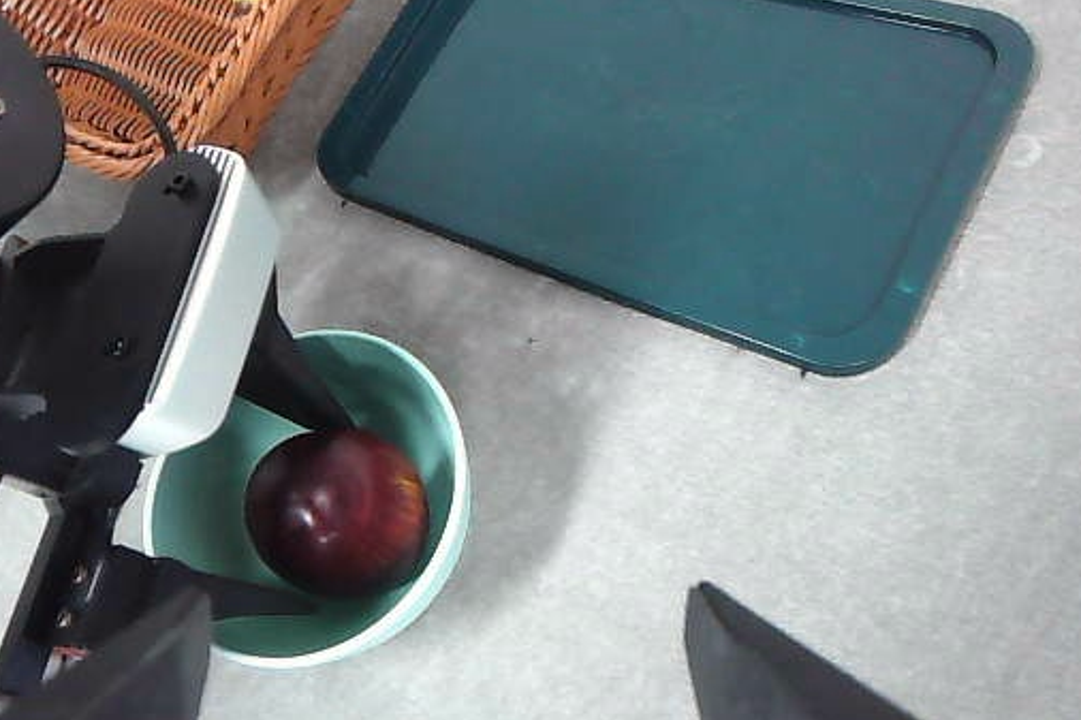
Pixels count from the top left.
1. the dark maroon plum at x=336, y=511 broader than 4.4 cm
Yes
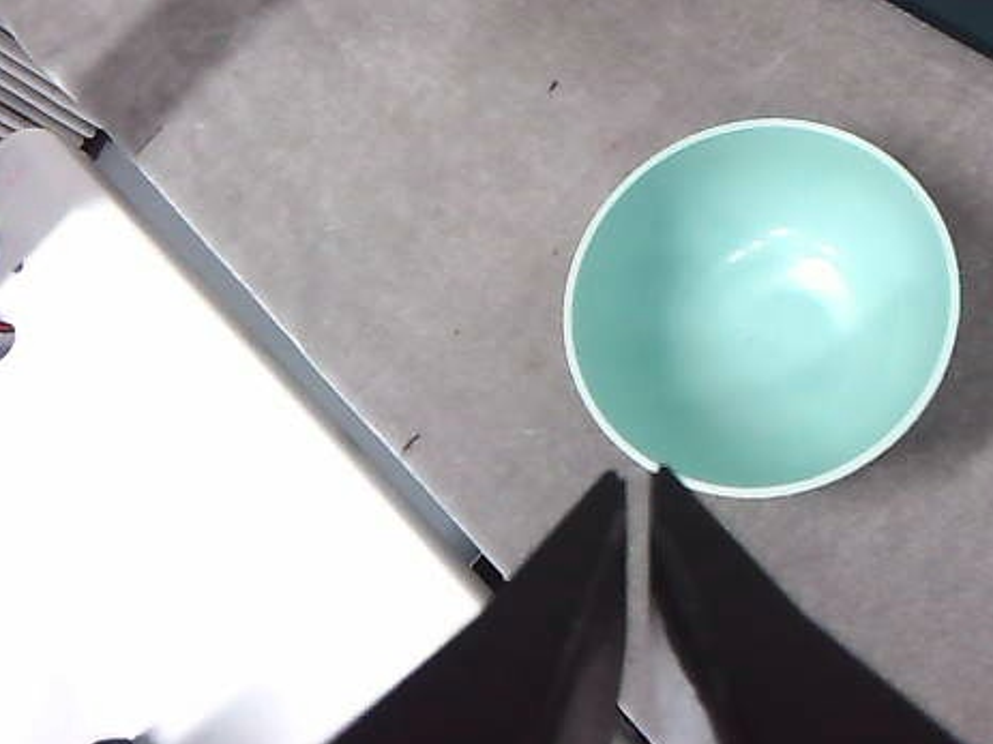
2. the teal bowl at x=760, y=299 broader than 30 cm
No
